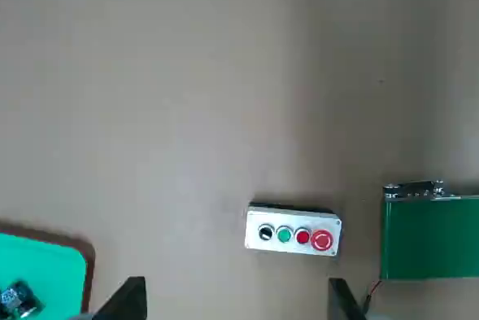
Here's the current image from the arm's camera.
Prompt: Suppose a check flags an error unless the red button at 322,238 sits left of the gripper from the camera's view. Would the check pass?
Response: No

Prompt: Suppose the gripper grabbed at its current spot and missed the green button at 284,234; from the camera's view, was the green button at 284,234 to the right or left of the miss?
Response: Right

Prompt: If I draw an arrow from the gripper to the green button at 284,234, does it point right or left?
Response: Right

